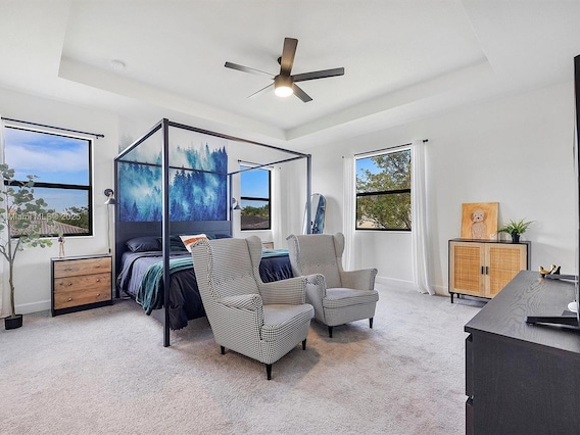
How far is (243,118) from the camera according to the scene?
16.2 ft

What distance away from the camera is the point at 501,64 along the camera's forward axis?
313cm

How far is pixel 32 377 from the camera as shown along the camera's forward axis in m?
2.07

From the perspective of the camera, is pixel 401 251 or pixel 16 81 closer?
pixel 16 81

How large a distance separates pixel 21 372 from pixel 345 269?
4497mm

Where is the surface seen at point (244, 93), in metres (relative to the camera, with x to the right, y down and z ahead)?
(-0.65, -1.75, 4.05)

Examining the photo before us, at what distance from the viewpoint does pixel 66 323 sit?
3.15 m

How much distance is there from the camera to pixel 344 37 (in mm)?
2871

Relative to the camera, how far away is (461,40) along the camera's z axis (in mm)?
2960

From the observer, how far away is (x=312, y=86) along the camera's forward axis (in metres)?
3.88

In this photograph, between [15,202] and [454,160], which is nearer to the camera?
[15,202]

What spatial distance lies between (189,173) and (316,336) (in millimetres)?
3584

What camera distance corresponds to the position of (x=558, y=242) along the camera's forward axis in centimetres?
360

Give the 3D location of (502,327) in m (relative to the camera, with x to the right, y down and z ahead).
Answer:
(0.70, 0.36, 0.99)

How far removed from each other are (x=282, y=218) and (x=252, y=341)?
4.51 m

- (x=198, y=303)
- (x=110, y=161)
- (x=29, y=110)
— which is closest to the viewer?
(x=198, y=303)

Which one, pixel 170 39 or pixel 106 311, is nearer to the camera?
pixel 170 39

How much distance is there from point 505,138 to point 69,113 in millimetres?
5851

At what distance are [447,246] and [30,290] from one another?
5711 millimetres

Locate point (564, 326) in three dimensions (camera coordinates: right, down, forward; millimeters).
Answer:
(894, 356, 990)

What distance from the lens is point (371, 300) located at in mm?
3016

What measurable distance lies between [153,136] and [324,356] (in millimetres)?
4079

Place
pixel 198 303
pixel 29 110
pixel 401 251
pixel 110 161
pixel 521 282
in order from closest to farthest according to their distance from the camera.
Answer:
pixel 521 282 < pixel 198 303 < pixel 29 110 < pixel 110 161 < pixel 401 251
